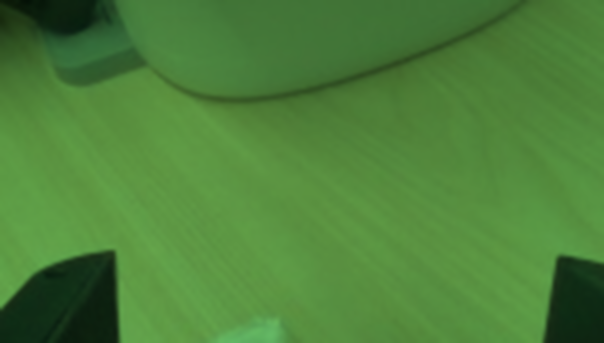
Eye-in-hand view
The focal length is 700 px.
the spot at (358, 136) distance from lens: 246 millimeters
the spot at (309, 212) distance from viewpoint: 228 millimeters
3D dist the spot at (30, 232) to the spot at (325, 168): 102 millimeters
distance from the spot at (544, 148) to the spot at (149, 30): 138 millimeters
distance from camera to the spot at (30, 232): 230 millimeters
